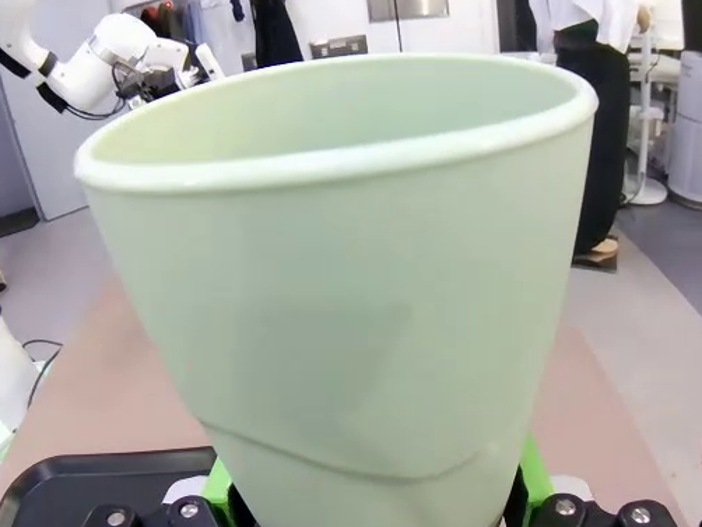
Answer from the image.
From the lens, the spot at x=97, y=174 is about 6 centimetres away.
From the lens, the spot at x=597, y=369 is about 41 centimetres away.
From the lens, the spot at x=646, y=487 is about 29 centimetres away.
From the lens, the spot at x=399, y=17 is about 351 centimetres away.
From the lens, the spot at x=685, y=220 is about 228 centimetres away.
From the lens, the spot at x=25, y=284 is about 283 centimetres away.
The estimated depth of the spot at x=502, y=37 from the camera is 364 centimetres.
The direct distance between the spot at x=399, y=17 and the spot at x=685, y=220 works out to 247 centimetres.
